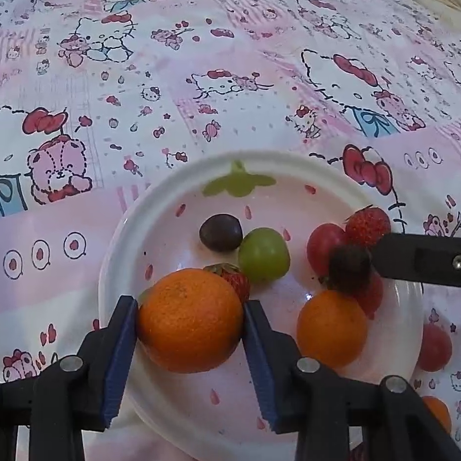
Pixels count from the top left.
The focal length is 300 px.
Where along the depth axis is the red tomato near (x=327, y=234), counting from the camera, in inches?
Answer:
Approximately 6.9 inches.
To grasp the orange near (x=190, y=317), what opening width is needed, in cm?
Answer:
About 3.9 centimeters, judging by the image.
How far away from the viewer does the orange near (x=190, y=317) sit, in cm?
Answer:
10.2 centimeters from the camera.
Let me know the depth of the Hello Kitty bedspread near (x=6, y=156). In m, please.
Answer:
Around 0.203 meters.
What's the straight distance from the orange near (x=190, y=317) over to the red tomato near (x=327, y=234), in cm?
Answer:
About 11.6 centimeters.
